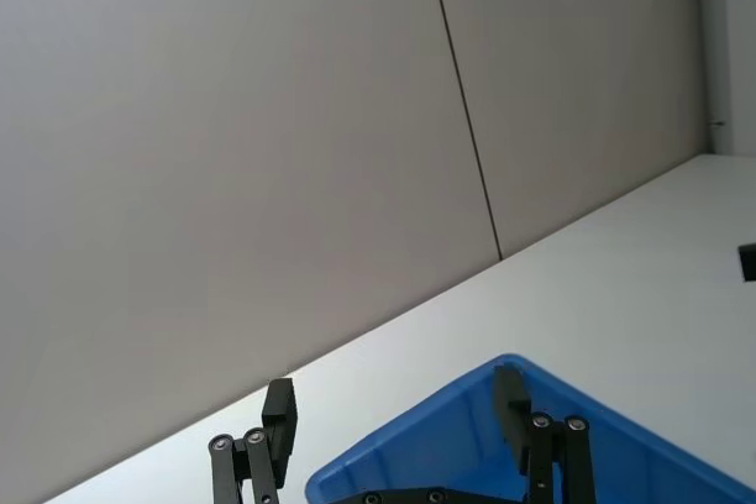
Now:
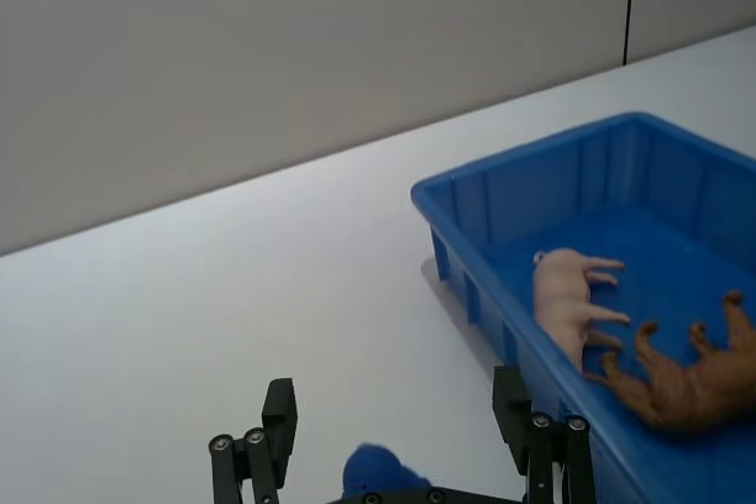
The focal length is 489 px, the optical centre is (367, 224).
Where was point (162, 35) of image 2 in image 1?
[46, 323]
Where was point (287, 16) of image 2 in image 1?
[177, 281]
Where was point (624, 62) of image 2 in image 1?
[500, 256]
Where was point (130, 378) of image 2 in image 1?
out of view
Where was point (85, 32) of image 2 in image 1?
out of view
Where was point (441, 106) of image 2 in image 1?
[343, 329]
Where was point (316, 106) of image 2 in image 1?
[218, 356]
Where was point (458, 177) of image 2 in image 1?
[352, 463]
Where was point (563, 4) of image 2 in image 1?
[436, 221]
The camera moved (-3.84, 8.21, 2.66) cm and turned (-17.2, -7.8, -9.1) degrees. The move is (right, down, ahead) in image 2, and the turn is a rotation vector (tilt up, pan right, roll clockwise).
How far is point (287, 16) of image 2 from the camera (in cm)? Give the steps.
Same point in image 1: (177, 281)
Lens distortion: small
Without the rotation = (177, 281) rotated by (17.2, 7.8, 9.1) degrees = (253, 109)
Disparity in y = 109 − 16 = 93 px
Pixels from centre = 109 − 224 = -115 px
Depth = (focal length × move down − pixels from centre × move ahead) / disparity = (489 × 8.21 − (-115) × 2.66) / 93 = (4014.69 − (-305.9)) / 93 = 4320.59 / 93 = 46.5 cm
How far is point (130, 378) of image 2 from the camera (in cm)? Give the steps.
Same point in image 1: out of view, so can't triangulate
Depth ≈ 31.1 cm
